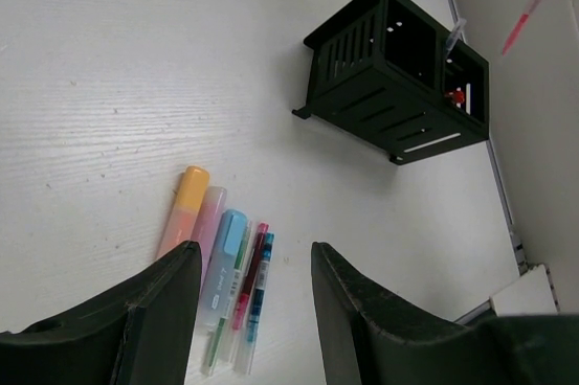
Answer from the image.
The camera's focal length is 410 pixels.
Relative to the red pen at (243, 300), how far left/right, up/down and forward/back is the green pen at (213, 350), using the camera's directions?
1.1 inches left, then 1.6 inches down, then 0.9 inches back
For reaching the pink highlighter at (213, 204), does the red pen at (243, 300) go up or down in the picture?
Up
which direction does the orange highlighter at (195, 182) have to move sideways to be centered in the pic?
Right
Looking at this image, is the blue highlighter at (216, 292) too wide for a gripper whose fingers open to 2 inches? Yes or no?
No
